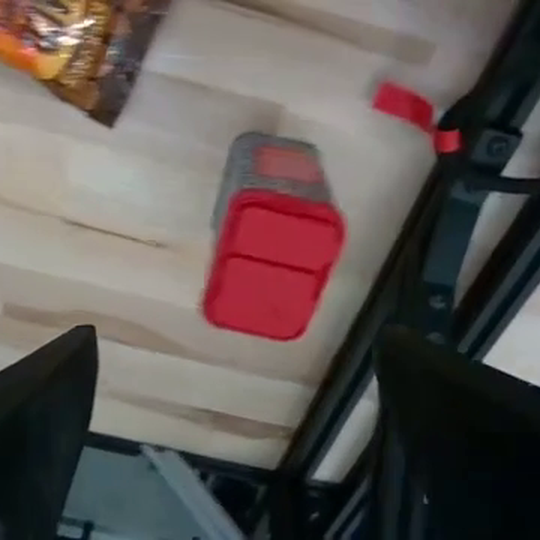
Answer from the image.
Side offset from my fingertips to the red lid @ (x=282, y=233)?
right 2.0 centimeters

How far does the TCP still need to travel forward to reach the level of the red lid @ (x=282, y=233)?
8.2 centimeters

